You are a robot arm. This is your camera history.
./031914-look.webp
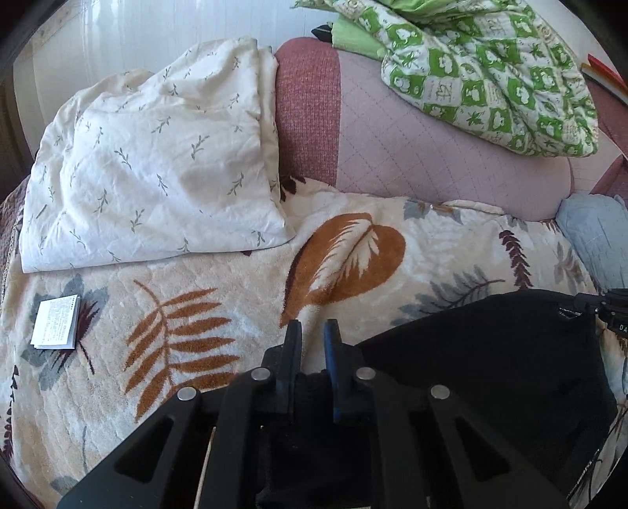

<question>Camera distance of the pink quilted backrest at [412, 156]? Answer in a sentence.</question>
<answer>The scene depth at the pink quilted backrest at [412, 156] is 29.4 cm.</answer>
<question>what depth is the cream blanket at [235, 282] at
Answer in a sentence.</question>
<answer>From the lens, the cream blanket at [235, 282] is about 21.5 cm away.</answer>
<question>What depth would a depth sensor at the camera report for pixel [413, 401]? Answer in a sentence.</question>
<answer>Pixel [413, 401] is at a depth of 6.6 cm.</answer>
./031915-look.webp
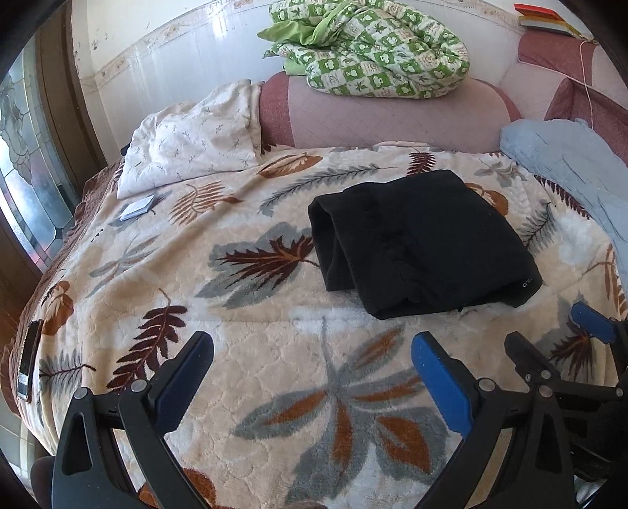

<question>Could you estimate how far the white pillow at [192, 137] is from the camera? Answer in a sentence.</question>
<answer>The scene depth at the white pillow at [192, 137] is 44.2 cm.</answer>
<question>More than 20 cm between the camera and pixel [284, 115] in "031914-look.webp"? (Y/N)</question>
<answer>Y</answer>
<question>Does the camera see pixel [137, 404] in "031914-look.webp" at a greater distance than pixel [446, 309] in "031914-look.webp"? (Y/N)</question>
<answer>N</answer>
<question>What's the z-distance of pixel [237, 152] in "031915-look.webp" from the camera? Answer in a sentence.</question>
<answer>The picture puts pixel [237, 152] in "031915-look.webp" at a depth of 46.6 cm.</answer>
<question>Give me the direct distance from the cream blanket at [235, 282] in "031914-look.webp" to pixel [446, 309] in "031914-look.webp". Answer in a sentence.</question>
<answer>The segment joining the cream blanket at [235, 282] in "031914-look.webp" and pixel [446, 309] in "031914-look.webp" has a length of 21.1 cm.</answer>
